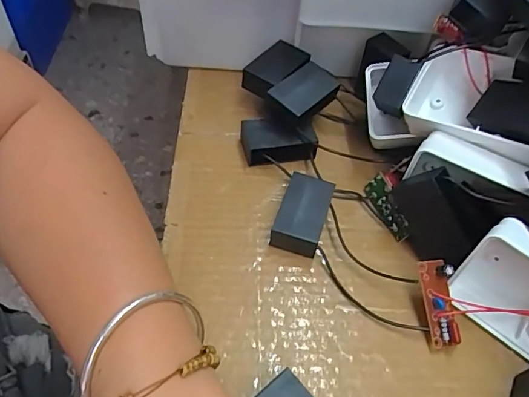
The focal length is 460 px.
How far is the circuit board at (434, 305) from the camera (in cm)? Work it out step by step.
Edges: (431, 260), (446, 346)
Physical span ≈ 4.6 cm
Span in the image = √((446 - 431)² + (346 - 260)²) = 87 px
Distance = focal length · physical span / span in the image = 460 · 4.6 / 87 = 24.3 cm
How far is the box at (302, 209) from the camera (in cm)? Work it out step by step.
Edges: (313, 176), (288, 251)
Physical span ≈ 4.8 cm
Span in the image = √((313 - 288)² + (251 - 176)²) = 79 px
Distance = focal length · physical span / span in the image = 460 · 4.8 / 79 = 27.9 cm
